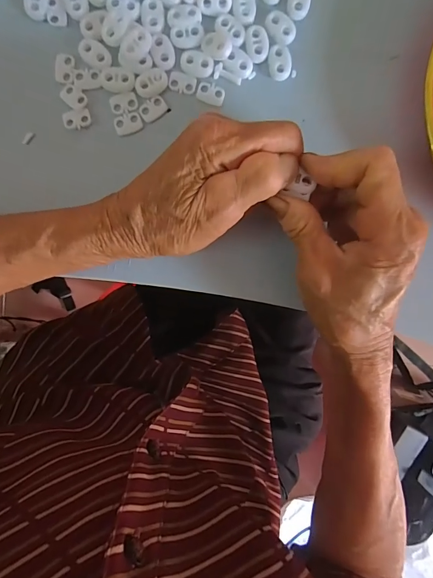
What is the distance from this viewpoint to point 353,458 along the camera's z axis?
0.25 m

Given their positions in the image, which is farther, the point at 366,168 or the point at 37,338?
the point at 37,338

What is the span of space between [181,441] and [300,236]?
0.619 feet

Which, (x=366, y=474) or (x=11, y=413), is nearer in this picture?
(x=366, y=474)

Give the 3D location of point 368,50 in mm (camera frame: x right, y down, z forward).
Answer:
(103, -161, 241)

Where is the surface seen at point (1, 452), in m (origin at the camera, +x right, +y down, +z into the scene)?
(-0.132, 0.101, 0.224)

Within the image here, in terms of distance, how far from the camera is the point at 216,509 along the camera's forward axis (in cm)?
23.6

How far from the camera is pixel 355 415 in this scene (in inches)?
9.41

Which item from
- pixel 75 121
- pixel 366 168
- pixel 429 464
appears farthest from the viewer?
pixel 429 464

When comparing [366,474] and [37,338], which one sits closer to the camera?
[366,474]

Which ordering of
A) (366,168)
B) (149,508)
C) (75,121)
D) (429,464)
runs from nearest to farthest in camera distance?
(366,168) → (149,508) → (75,121) → (429,464)

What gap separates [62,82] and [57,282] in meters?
0.78

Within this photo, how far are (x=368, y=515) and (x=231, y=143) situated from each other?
0.860ft

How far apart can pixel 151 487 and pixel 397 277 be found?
19.0 centimetres

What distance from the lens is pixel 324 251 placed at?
0.646ft

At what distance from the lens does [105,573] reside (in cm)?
16.0

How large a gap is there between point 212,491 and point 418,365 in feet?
2.97

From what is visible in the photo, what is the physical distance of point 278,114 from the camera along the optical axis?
0.804ft

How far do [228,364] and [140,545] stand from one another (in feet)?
0.68

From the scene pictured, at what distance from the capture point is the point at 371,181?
0.570 feet

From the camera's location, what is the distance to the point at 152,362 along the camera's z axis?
0.36 meters

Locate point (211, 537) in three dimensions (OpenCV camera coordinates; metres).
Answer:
(-0.003, 0.148, 0.215)

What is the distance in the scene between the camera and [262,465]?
37.7 cm
